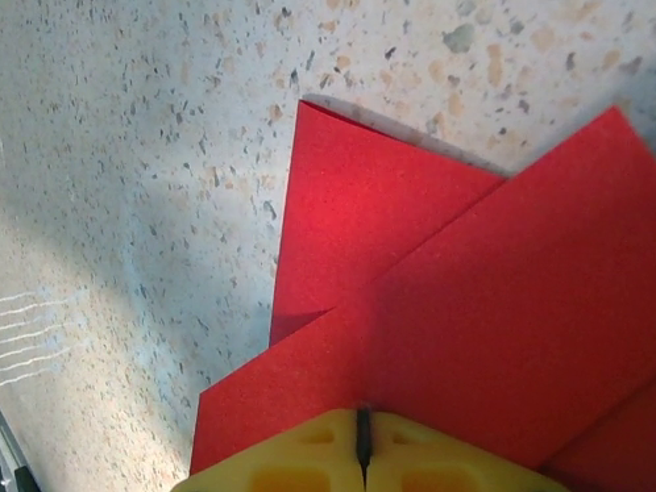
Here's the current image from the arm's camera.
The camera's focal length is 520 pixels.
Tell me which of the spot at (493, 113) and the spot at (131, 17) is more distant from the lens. the spot at (131, 17)
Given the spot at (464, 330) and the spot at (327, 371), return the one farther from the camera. the spot at (327, 371)
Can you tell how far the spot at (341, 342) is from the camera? 9.3 centimetres
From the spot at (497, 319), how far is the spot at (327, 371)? 3.9 centimetres
